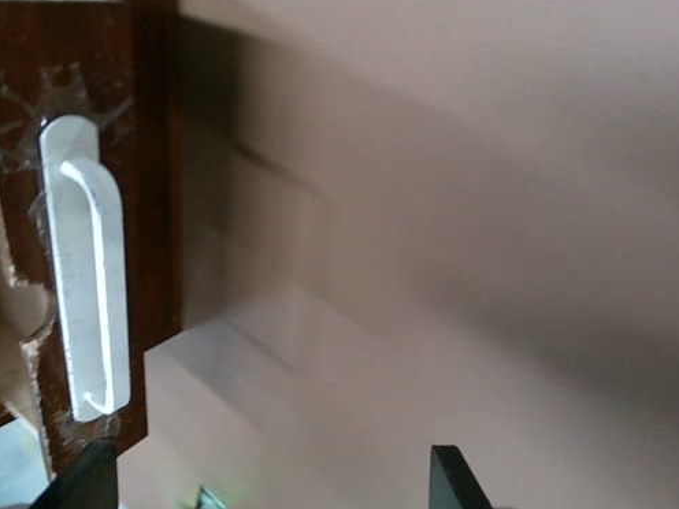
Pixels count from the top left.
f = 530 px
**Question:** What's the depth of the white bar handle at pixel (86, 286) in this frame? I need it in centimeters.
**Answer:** 29.1 centimeters.

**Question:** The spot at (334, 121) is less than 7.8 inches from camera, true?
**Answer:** No.

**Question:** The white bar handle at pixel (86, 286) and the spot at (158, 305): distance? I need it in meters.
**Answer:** 0.228 meters.

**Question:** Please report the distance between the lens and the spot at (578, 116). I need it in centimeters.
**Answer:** 25.5 centimeters.

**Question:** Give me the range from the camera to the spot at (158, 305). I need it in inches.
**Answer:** 20.2 inches.

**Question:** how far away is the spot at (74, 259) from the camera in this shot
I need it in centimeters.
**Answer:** 28.3 centimeters.

